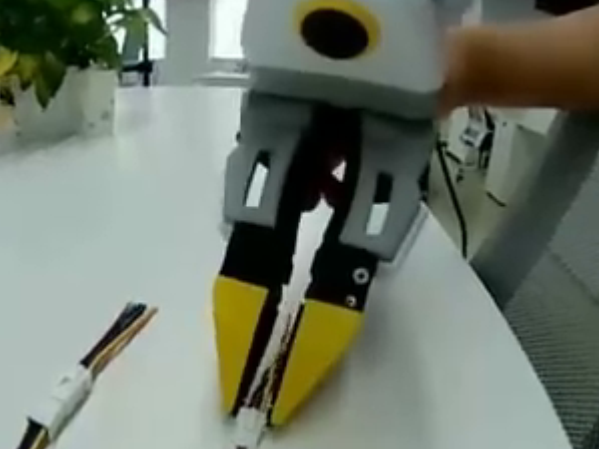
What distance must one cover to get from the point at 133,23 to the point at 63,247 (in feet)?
1.815

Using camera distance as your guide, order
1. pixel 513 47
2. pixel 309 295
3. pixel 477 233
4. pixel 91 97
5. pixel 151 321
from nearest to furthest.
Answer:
1. pixel 309 295
2. pixel 151 321
3. pixel 513 47
4. pixel 91 97
5. pixel 477 233

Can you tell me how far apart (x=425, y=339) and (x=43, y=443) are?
0.192 meters

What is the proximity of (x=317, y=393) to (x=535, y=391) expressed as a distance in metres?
0.119

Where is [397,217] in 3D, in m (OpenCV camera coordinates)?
(0.037, -0.003, 0.159)

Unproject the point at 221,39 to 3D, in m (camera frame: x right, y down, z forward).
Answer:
(-0.887, -2.331, 4.864)

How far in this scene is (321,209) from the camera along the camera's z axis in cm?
39.2

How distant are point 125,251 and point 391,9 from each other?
9.10 inches

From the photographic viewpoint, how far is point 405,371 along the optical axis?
19.1 cm

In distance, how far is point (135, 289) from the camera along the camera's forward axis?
23.1 cm

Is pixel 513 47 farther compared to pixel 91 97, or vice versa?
pixel 91 97

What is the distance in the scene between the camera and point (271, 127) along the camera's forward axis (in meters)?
0.177

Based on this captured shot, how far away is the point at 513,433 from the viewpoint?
15.6 cm

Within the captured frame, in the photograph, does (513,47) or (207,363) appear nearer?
(207,363)

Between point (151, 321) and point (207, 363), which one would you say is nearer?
point (207, 363)

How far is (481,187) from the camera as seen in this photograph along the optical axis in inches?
149.64

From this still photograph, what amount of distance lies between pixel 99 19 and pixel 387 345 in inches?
25.94

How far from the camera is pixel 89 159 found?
50.9 centimetres

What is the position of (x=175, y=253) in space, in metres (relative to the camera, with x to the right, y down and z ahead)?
(-0.084, 0.019, 0.278)

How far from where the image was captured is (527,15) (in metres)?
3.954

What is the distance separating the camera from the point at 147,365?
17.3 centimetres

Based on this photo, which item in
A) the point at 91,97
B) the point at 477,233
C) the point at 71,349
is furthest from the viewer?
the point at 477,233

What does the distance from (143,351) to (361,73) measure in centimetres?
15.3
